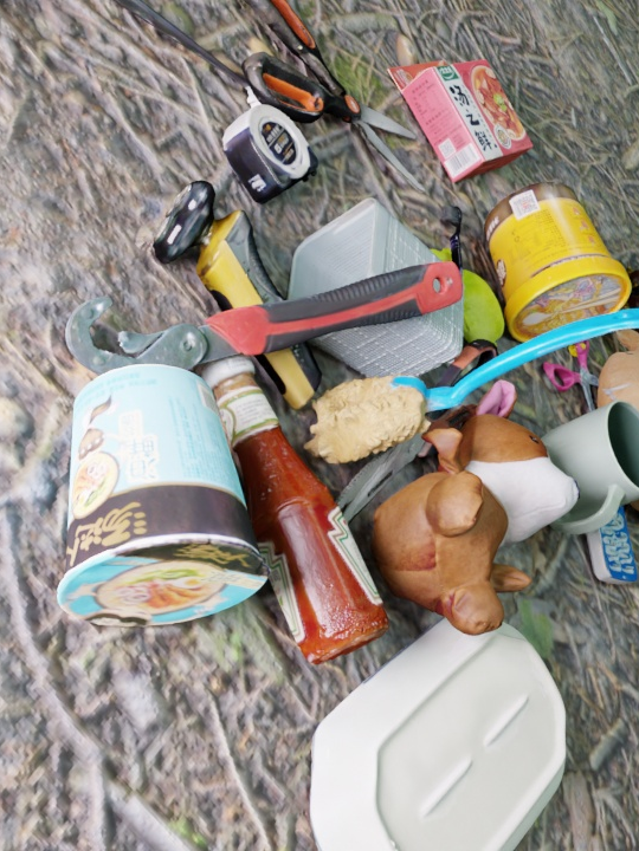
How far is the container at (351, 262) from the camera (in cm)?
82.0
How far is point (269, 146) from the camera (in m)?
0.814
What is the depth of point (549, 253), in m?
0.956
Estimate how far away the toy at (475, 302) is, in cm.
95.6
